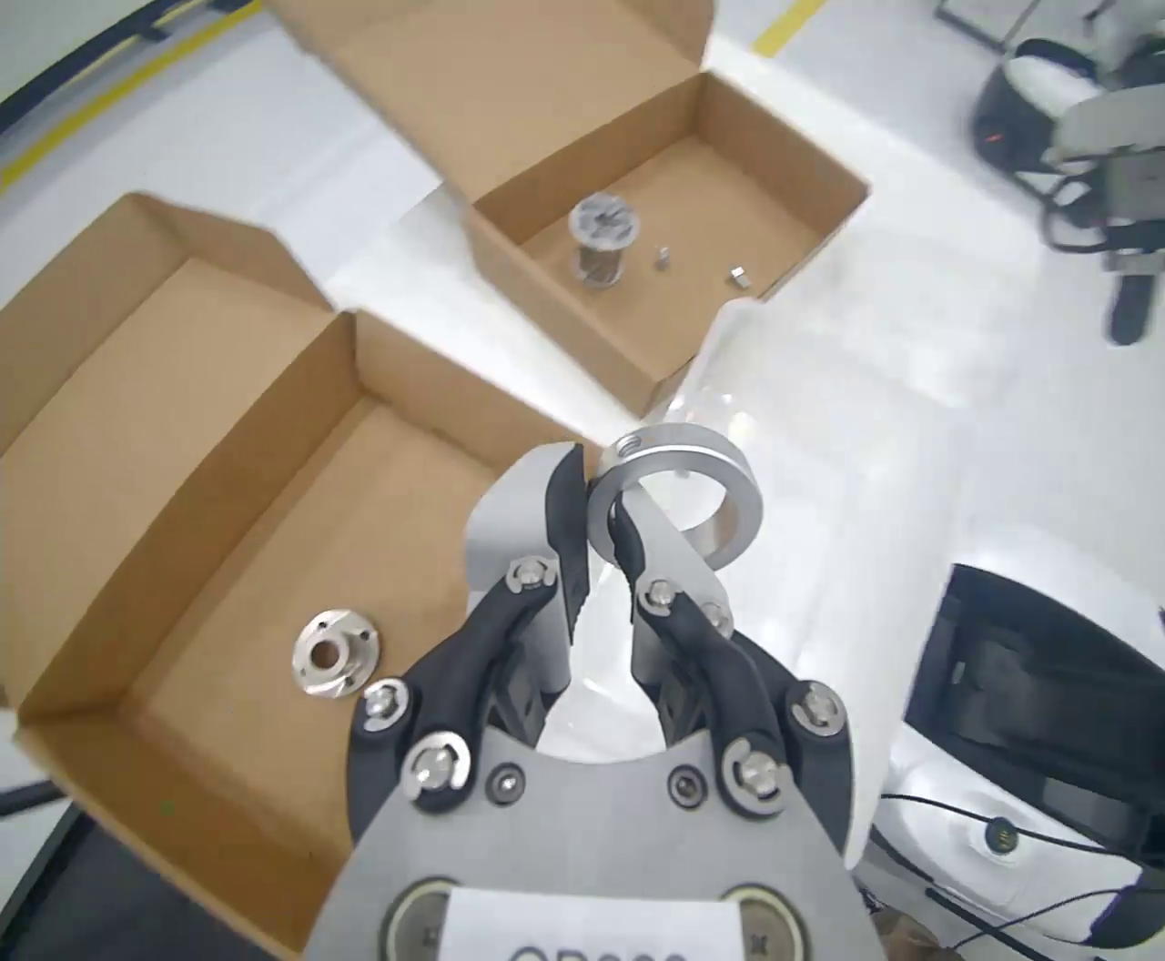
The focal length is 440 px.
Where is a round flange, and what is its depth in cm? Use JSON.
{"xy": [338, 649], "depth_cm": 29.8}
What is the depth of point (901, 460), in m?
0.368
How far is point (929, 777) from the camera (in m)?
0.545
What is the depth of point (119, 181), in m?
0.952
